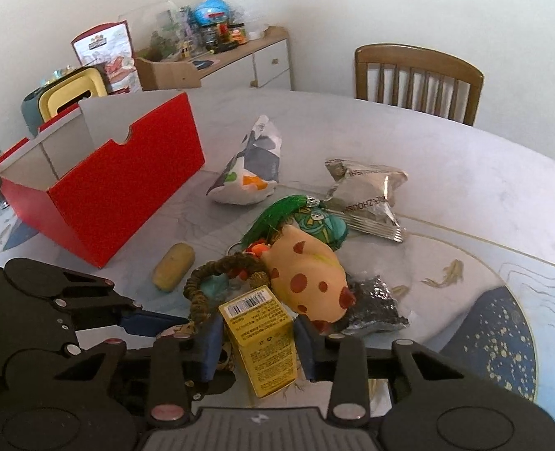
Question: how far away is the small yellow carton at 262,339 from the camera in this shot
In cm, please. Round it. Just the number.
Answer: 12

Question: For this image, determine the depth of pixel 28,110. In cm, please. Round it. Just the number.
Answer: 50

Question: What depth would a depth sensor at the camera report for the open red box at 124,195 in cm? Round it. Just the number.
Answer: 30

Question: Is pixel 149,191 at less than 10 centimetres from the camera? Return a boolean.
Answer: false

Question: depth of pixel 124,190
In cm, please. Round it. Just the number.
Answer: 29

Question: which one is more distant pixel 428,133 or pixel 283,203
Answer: pixel 428,133

